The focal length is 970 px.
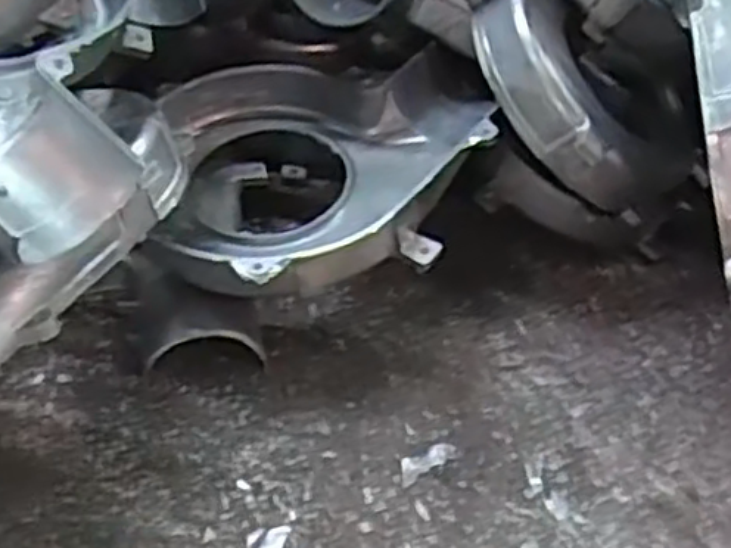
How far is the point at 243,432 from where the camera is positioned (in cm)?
43.3

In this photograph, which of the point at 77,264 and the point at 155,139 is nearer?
the point at 77,264

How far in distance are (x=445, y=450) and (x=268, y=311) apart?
0.372 ft

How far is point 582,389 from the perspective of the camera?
479 millimetres

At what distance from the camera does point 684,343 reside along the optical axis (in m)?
0.510

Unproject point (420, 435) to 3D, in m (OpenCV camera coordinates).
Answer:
(0.025, 0.074, 0.445)

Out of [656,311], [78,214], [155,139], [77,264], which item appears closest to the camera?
[78,214]

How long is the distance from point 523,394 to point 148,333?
0.184 meters

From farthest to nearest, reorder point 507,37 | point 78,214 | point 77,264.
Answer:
1. point 507,37
2. point 77,264
3. point 78,214

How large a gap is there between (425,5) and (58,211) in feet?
0.854

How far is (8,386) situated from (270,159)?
203 mm

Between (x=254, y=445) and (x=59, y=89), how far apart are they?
0.589 ft

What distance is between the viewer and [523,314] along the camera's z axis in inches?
20.01

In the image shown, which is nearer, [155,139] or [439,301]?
[155,139]

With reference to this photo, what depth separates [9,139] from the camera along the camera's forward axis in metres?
0.336

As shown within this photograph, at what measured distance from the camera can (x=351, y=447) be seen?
435 millimetres

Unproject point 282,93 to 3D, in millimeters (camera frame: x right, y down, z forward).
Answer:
(-44, -96, 514)

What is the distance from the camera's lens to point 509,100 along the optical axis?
0.476m

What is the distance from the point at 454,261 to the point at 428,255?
0.085 metres

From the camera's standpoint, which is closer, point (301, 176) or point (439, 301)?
point (439, 301)

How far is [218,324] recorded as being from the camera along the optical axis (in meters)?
0.455

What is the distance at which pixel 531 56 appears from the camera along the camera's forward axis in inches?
18.53

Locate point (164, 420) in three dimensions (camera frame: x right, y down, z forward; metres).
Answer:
(-0.090, 0.066, 0.432)
